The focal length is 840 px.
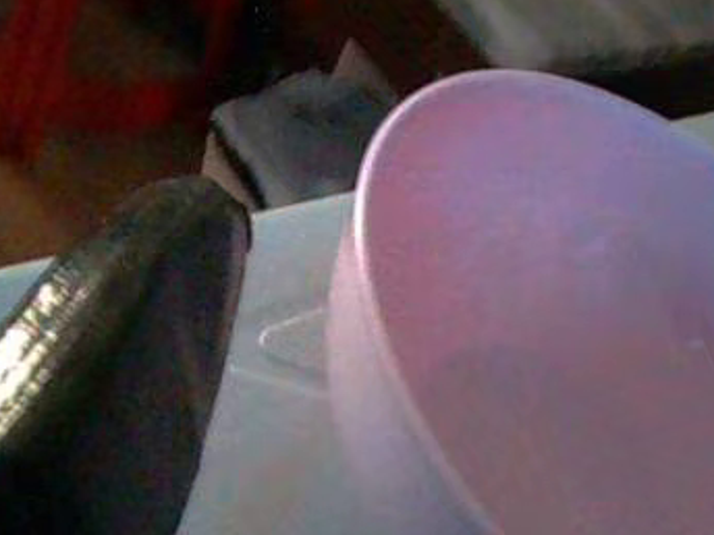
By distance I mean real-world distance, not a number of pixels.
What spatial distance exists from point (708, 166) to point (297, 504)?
128 millimetres

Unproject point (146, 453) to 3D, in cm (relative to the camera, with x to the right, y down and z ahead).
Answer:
(-1.8, 1.6, 7.6)

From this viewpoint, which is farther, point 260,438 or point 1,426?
point 260,438

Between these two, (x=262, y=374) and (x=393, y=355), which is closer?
(x=393, y=355)

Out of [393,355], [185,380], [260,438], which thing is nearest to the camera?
[185,380]

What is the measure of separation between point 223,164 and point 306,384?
80.7cm

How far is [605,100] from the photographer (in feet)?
0.646

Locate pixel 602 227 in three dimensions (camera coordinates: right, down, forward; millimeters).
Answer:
(62, -10, 206)

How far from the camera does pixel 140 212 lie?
8.2 centimetres

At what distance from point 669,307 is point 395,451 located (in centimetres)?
11.5

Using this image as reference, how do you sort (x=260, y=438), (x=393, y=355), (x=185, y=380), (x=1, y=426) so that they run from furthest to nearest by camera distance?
(x=260, y=438) > (x=393, y=355) > (x=185, y=380) > (x=1, y=426)

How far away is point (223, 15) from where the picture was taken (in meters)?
1.092

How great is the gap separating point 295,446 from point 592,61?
10.12 inches

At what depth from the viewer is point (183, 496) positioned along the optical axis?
0.279ft

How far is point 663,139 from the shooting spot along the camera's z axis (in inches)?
8.01

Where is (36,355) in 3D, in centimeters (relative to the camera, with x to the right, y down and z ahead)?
(-2.4, 0.6, 6.6)

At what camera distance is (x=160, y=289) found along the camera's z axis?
76 millimetres

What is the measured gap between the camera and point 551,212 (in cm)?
20.2

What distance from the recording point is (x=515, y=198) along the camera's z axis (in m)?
0.197

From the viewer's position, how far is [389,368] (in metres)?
0.115

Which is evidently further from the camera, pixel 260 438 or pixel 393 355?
pixel 260 438

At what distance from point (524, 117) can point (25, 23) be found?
932 millimetres

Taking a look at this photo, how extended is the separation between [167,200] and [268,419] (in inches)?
3.83
